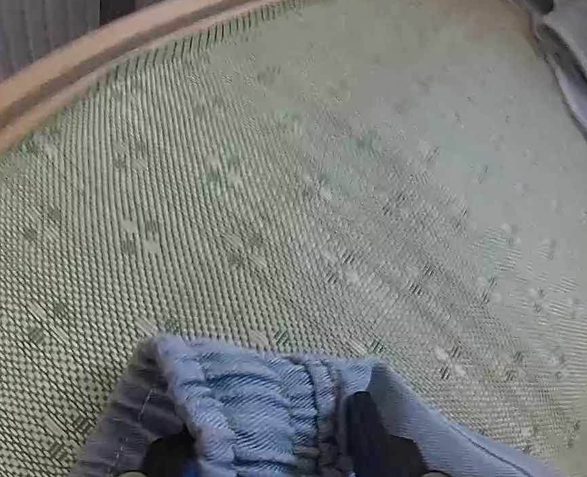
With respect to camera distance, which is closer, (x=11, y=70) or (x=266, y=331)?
(x=266, y=331)

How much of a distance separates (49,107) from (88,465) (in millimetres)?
146

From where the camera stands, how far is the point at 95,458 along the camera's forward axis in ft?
0.320

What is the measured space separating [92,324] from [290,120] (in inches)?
5.03

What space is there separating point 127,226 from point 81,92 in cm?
7.6

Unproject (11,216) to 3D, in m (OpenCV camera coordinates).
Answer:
(-0.103, -0.011, 0.129)

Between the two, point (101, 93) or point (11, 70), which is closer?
point (101, 93)

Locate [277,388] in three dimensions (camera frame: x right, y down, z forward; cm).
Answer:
(-0.4, 3.9, 10.5)

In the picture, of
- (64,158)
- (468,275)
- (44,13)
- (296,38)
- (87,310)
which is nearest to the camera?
(87,310)

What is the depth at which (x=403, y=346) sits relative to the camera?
15.7 cm

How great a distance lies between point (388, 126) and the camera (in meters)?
0.219

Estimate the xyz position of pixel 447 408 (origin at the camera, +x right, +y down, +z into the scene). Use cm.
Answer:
(6.3, 6.6, 15.0)

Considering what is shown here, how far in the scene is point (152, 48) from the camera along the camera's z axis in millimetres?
193

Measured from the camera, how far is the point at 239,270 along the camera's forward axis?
0.491ft

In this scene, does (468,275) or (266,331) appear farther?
(468,275)

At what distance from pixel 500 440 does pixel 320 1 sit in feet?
0.972

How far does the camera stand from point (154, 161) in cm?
16.0

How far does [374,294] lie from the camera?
0.536 ft

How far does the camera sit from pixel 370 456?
8.4 cm

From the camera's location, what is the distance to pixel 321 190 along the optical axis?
18.0 cm

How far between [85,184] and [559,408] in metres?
0.243

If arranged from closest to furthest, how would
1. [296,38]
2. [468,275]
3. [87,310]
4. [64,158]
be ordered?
1. [87,310]
2. [64,158]
3. [468,275]
4. [296,38]

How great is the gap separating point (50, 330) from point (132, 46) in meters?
0.152
